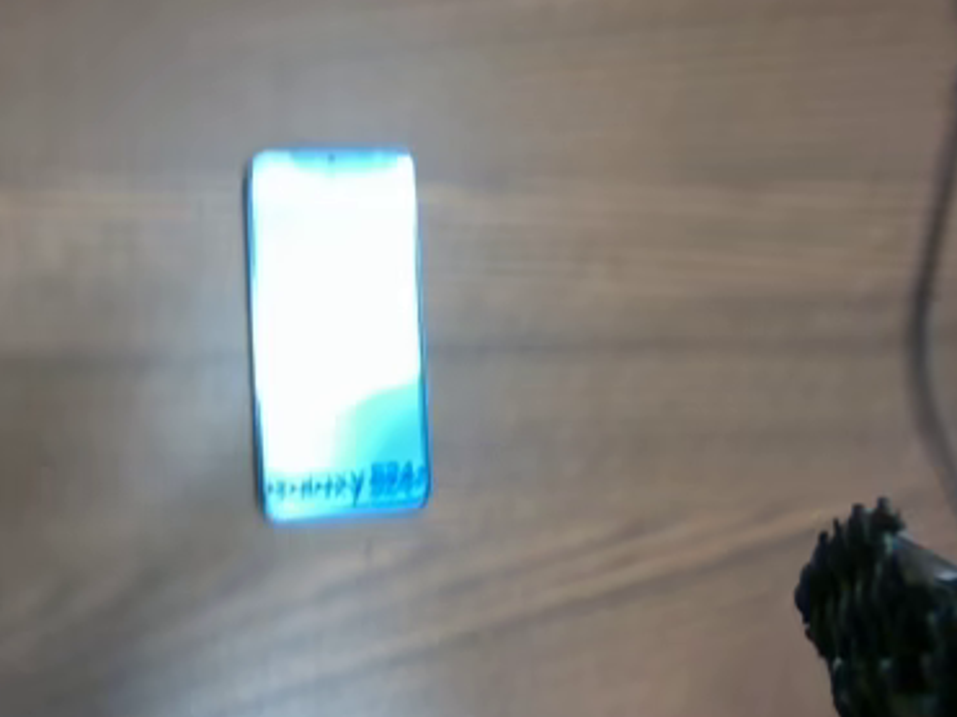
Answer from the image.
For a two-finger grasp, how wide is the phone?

~77 millimetres

